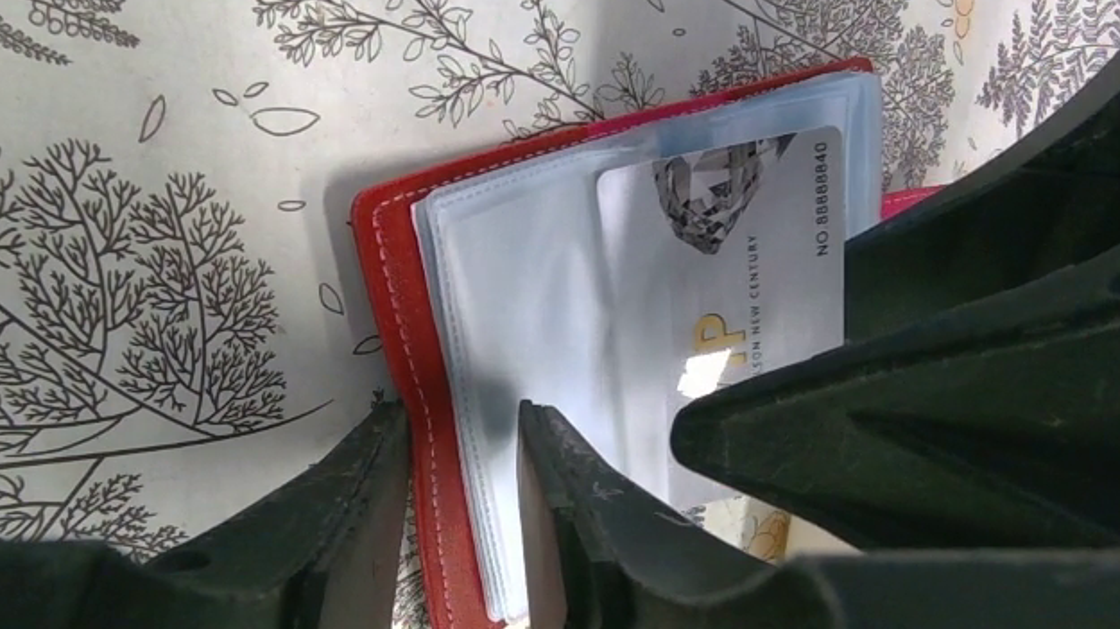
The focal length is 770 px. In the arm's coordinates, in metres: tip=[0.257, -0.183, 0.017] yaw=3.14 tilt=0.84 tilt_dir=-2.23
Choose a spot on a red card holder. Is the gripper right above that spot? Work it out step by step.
Red card holder: at (465, 626)
Going straight down, the gripper lands at: (452, 415)
Offset right in the picture ≈ 0.004 m
Offset up in the picture ≈ -0.050 m
Picture right, in the arm's axes = (cos(yaw), sin(yaw)) = (cos(3.14), sin(3.14)) = (-1.000, 0.002)
Picture up, in the arm's axes = (-sin(yaw), cos(yaw)) = (-0.002, -1.000)
Move = offset right · picture right + offset up · picture up = 0.004 · (-1.000, 0.002) + (-0.050) · (-0.002, -1.000) = (-0.004, 0.050) m
Target = tip + move = (0.257, -0.183) + (-0.004, 0.050) = (0.253, -0.133) m
Length of the move = √((-0.004)² + 0.050²) = 0.050 m
Lined up (within 0.02 m)? 0.050 ≥ 0.02, so no
